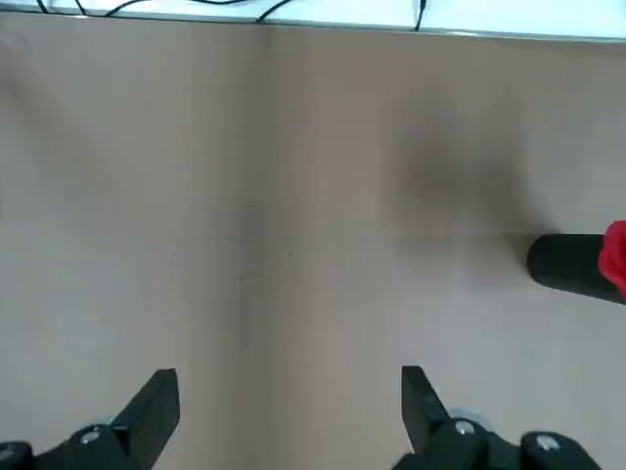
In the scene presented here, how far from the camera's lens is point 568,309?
0.664m

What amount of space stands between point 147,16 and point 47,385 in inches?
24.80

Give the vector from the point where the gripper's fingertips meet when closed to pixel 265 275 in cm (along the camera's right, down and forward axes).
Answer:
(-7.3, 1.0, 47.9)

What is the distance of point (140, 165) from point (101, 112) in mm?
109

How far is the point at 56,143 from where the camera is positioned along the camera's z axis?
0.615 m

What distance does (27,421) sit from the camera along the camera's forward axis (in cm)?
61.6

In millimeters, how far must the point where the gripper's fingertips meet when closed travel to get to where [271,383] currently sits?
523

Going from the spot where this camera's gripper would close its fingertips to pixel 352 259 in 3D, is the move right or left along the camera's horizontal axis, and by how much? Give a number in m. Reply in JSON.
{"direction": "right", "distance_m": 0.073}

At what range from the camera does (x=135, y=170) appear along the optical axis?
2.039 feet

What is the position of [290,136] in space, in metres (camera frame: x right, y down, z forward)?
(-0.041, -0.168, 0.635)

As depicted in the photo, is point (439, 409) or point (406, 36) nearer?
point (439, 409)

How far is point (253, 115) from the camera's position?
63.1 centimetres

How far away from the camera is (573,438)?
667mm

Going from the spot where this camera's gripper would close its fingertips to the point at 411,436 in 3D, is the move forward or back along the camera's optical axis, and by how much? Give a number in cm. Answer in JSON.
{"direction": "back", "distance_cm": 3.2}

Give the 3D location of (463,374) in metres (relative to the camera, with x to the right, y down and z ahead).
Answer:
(0.259, 0.240, 0.655)

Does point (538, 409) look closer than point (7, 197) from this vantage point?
No

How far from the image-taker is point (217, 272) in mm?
630

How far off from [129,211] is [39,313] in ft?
0.725

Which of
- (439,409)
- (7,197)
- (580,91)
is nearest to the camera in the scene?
(439,409)

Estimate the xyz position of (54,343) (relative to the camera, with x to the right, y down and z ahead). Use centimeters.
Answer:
(-42.6, 17.5, 61.6)

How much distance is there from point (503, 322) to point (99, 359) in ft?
2.258

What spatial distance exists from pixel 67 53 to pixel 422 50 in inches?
23.19

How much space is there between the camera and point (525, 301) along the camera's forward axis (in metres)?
0.660

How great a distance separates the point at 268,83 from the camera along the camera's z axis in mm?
632

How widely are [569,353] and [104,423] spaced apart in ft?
2.653

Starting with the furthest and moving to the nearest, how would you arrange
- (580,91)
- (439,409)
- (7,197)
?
(580,91) > (7,197) > (439,409)

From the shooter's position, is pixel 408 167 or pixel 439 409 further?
pixel 408 167
